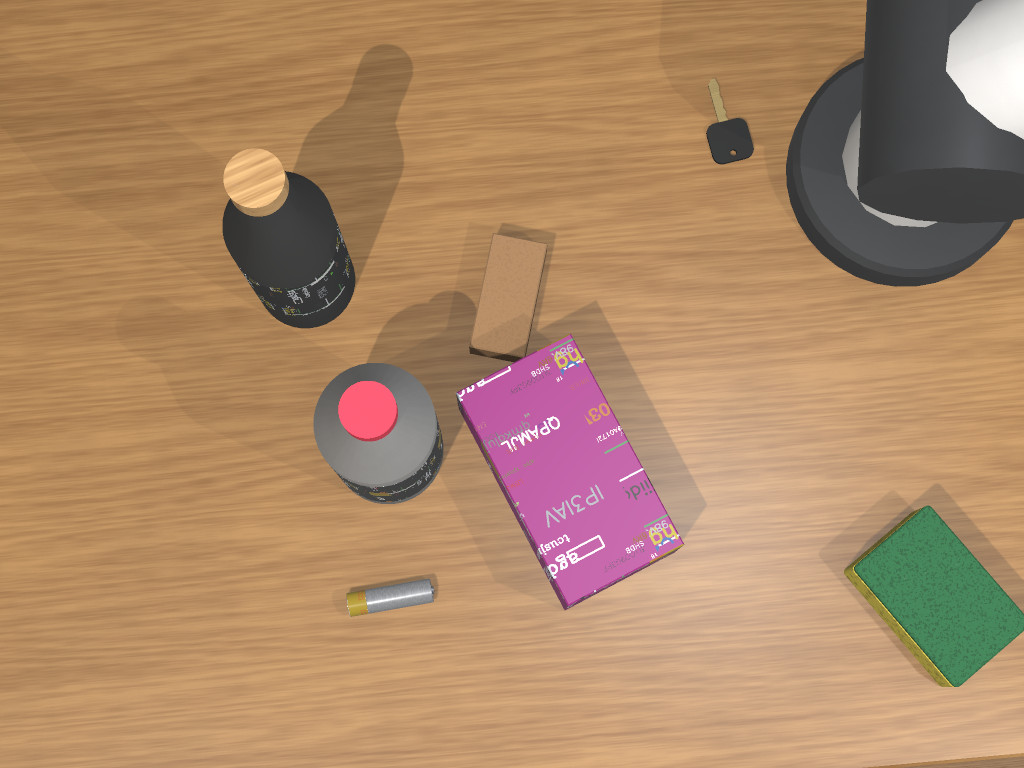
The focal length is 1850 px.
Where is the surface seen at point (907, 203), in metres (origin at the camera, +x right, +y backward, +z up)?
(0.211, -0.984, 0.096)

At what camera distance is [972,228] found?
1097 millimetres

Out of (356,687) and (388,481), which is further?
(356,687)

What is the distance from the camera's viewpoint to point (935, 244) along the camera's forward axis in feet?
3.594

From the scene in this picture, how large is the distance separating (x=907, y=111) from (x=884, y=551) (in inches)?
10.55

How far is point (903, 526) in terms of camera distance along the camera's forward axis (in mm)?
1065

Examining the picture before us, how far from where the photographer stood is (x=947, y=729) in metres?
1.085

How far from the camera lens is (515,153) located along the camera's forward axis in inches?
44.91

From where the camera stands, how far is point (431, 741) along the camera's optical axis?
3.555 ft

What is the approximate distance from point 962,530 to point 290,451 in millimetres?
405

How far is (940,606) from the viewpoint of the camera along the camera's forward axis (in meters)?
1.057

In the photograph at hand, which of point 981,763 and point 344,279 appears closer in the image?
point 344,279

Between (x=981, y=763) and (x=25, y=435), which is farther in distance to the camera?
(x=981, y=763)

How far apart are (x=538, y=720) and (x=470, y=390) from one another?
20.1 centimetres

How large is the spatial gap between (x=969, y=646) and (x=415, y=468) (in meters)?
0.335

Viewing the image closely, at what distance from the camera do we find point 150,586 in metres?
1.098

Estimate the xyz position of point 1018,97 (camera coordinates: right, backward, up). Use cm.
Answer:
(24.4, -89.1, 13.8)
